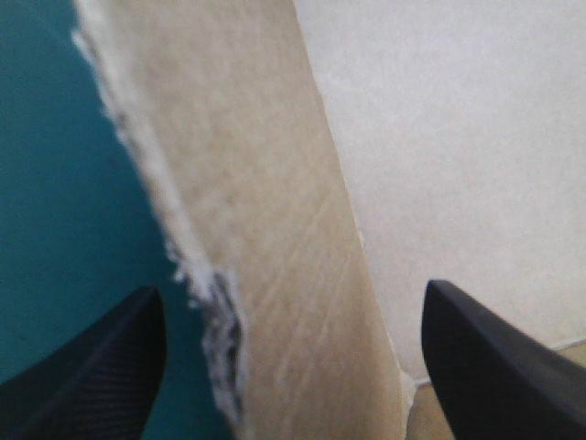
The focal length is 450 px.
1. whether the spot at pixel (131, 330) is farther from the viewer than the spot at pixel (482, 15)
Yes or no?
No
2. What depth would a depth sensor at the camera report for the spot at pixel (23, 379)?
75 millimetres
3. which is deeper the spot at pixel (516, 22) or the spot at pixel (51, 304)
The spot at pixel (51, 304)
4. How far back from the lens is the spot at pixel (582, 148)?
165 millimetres
5. Depth to the spot at pixel (548, 71), please.
160 millimetres
